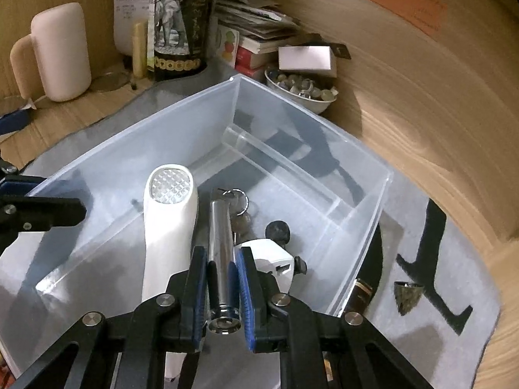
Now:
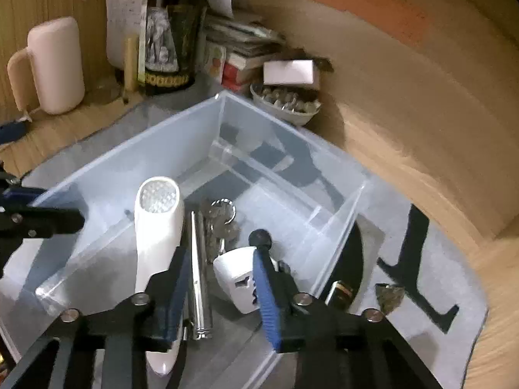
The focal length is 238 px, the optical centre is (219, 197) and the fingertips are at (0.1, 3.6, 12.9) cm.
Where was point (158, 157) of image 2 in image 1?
[168, 144]
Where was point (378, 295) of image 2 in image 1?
[397, 294]
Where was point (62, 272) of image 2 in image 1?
[65, 266]
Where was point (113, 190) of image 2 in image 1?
[118, 179]
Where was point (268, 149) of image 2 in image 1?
[284, 137]
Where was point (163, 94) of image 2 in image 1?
[174, 79]
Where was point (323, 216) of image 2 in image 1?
[342, 210]
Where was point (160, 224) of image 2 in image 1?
[171, 216]
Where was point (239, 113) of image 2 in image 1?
[254, 98]
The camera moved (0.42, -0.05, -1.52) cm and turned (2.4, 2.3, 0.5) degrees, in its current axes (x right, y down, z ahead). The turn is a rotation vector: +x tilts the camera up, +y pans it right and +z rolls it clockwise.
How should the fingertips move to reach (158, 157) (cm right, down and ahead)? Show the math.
Match in image 1: (168, 144)
Lens distortion: small
Without the rotation = (168, 144) rotated by (-2.4, -2.3, -0.5) degrees = (158, 154)
Disparity in y = 154 - 157 = -3 px, too small to triangulate
Estimated depth ~ 20.0 cm
Right of the camera ~ -5.3 cm
Down from the camera ~ -3.4 cm
Offset = (right, down, depth) - fingertips = (-5.3, -3.4, 20.0) - (0.1, 3.6, 12.9) = (-5.4, -7.0, 7.1) cm
Between the fingers? no
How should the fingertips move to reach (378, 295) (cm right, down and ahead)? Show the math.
Match in image 1: (397, 294)
Lens distortion: too large to triangulate
Estimated depth ~ 18.4 cm
Right of the camera ~ 15.9 cm
Down from the camera ~ 9.8 cm
Offset = (right, down, depth) - fingertips = (15.9, 9.8, 18.4) - (0.1, 3.6, 12.9) = (15.8, 6.2, 5.5) cm
Between the fingers? no
